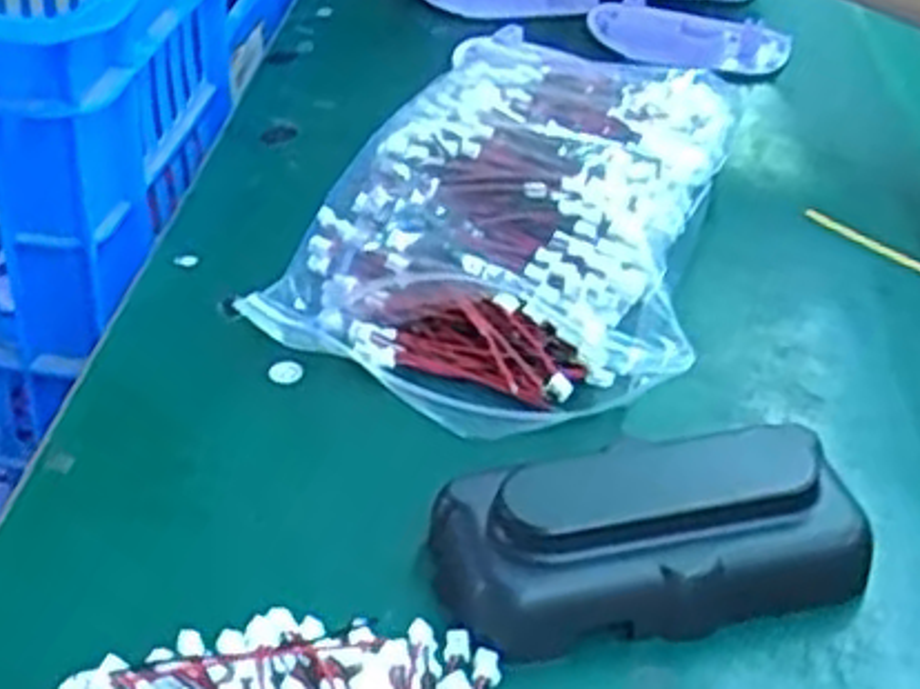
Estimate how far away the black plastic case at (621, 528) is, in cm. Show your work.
Opposite edges: (431, 577), (866, 514)
True span ≈ 11.1 cm
Apparent span = √((866 − 431)² + (577 − 514)²) = 440 px
Focal length ≈ 1240 px
Distance = focal length × true span / apparent span = 1240 × 11.1 / 440 = 31.3 cm
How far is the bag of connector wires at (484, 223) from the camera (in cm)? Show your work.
Opposite edges: (233, 303), (674, 303)
True span ≈ 15.7 cm
Apparent span = 674 − 233 = 441 px
Distance = focal length × true span / apparent span = 1240 × 15.7 / 441 = 44.1 cm
